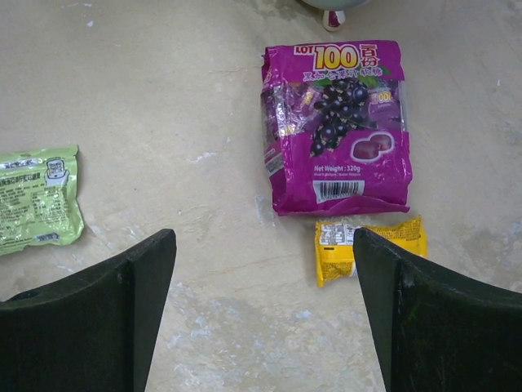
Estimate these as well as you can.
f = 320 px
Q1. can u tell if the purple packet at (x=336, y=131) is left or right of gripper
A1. right

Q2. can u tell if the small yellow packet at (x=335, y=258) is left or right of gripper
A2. right

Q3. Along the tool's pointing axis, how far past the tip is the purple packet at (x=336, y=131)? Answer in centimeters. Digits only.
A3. 14.7

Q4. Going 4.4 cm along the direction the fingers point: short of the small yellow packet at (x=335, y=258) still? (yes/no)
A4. yes

